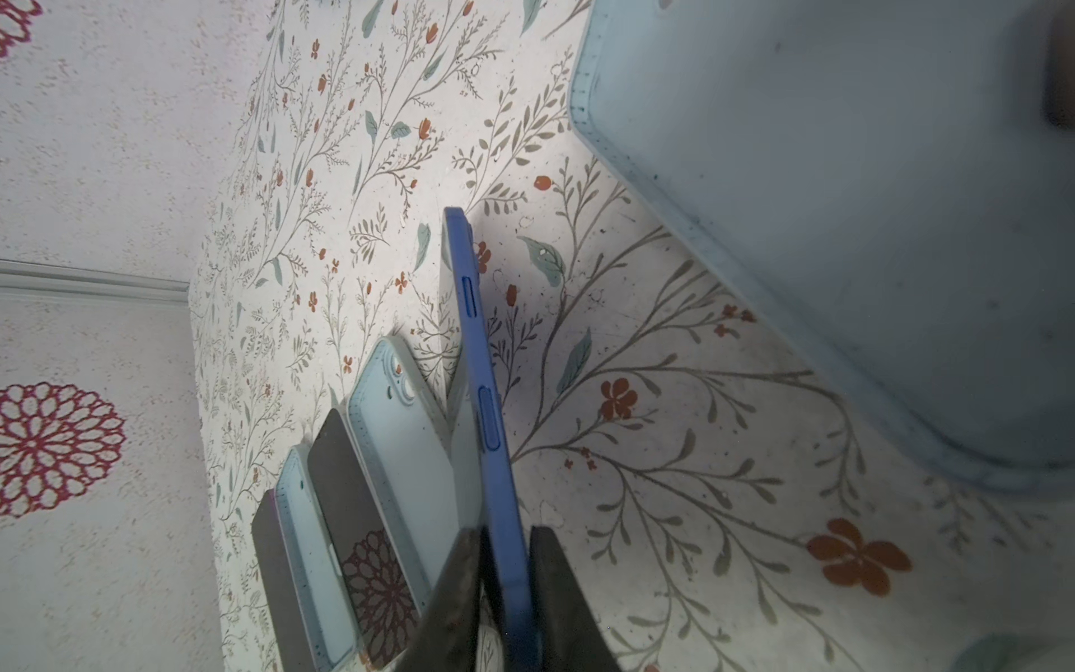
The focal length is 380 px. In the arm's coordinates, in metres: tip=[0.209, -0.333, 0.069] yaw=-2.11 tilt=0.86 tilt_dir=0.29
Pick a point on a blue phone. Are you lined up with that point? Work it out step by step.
Blue phone: at (485, 406)
Spot straight below the gripper: (611, 485)
Error right in the picture: about -0.003 m
Error up in the picture: about 0.033 m
Picture right, in the arm's axes = (cos(yaw), sin(yaw)) = (cos(-2.11), sin(-2.11)) = (-0.513, -0.858)
Picture up, in the arm's axes = (-sin(yaw), cos(yaw)) = (0.858, -0.513)
Move = error right * picture right + error up * picture up = -0.003 * (-0.513, -0.858) + 0.033 * (0.858, -0.513) = (0.030, -0.014) m
Goal = tip + move = (0.209, -0.333) + (0.030, -0.014) = (0.239, -0.347) m
Distance to move = sqrt(0.030^2 + (-0.014)^2) = 0.033 m
Lined up (within 0.02 m)? 0.033 >= 0.02, so no
